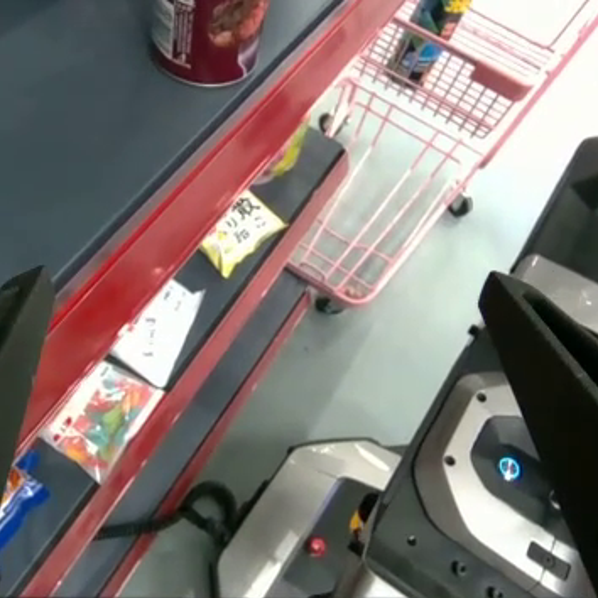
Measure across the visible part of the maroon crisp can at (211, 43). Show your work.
True span ≈ 5.8 cm
Endpoints: (154, 43), (257, 43)
Apparent span = 257 − 154 = 103 px
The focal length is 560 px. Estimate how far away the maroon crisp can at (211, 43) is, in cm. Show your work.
Distance = focal length × true span ÷ apparent span = 560 × 5.8 ÷ 103 = 31.5 cm
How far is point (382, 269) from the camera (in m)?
1.390
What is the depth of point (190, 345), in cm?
69.0
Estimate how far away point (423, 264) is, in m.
1.469
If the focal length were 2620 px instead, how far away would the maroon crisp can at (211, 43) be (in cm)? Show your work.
Distance = focal length × true span ÷ apparent span = 2620 × 5.8 ÷ 103 = 147.5 cm
